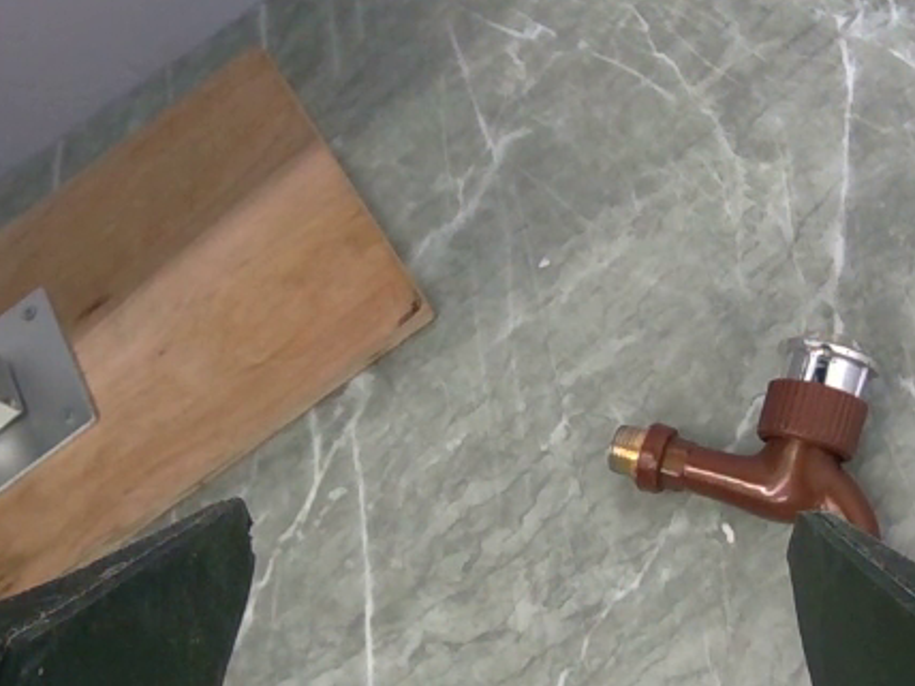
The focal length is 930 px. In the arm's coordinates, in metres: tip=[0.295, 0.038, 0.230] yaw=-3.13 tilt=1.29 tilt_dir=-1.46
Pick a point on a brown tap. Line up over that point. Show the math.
Brown tap: pixel (789, 479)
Spot straight below the gripper: (727, 684)
Offset right in the image ≈ 0.031 m
Offset up in the image ≈ 0.070 m
Image right, in the arm's axes = (cos(yaw), sin(yaw)) = (cos(-3.13), sin(-3.13)) = (-1.000, -0.012)
Image up, in the arm's axes = (-sin(yaw), cos(yaw)) = (0.012, -1.000)
Move = offset right · image right + offset up · image up = 0.031 · (-1.000, -0.012) + 0.070 · (0.012, -1.000) = (-0.030, -0.070) m
Goal = tip + move = (0.295, 0.038) + (-0.030, -0.070) = (0.265, -0.032) m
Distance to move = √((-0.030)² + (-0.070)²) = 0.076 m
Lined up to begin with (within 0.02 m)? 0.076 ≥ 0.02, so no
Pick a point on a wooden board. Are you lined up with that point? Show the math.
Wooden board: pixel (210, 257)
Spot straight below the gripper: (727, 684)
Offset right in the image ≈ -0.247 m
Offset up in the image ≈ 0.218 m
Image right, in the arm's axes = (cos(yaw), sin(yaw)) = (cos(-3.13), sin(-3.13)) = (-1.000, -0.012)
Image up, in the arm's axes = (-sin(yaw), cos(yaw)) = (0.012, -1.000)
Move = offset right · image right + offset up · image up = -0.247 · (-1.000, -0.012) + 0.218 · (0.012, -1.000) = (0.250, -0.215) m
Goal = tip + move = (0.295, 0.038) + (0.250, -0.215) = (0.545, -0.177) m
Distance to move = √(0.250² + (-0.215)²) = 0.330 m
Lined up (within 0.02 m)? 0.330 ≥ 0.02, so no
